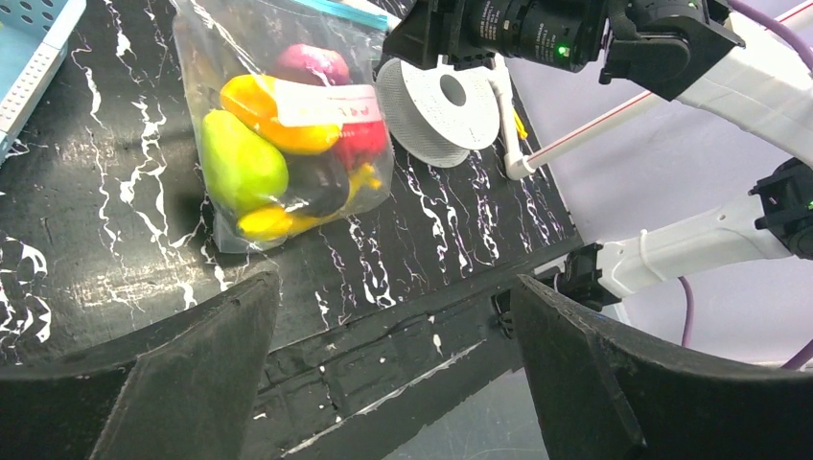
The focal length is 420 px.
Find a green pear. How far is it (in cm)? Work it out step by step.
Location: (243, 165)
Endpoints: (201, 140), (276, 197)
Size in the image = √((276 - 201)² + (197 - 140)²) = 94 px
Real size ≈ 7.6 cm
Depth = focal length × real size / size in the image = 420 × 7.6 / 94 = 34.0 cm
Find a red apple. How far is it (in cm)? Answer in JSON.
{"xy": [309, 64], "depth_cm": 39.9}
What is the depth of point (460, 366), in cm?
55.4
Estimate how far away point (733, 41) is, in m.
0.29
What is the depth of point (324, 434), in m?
0.42
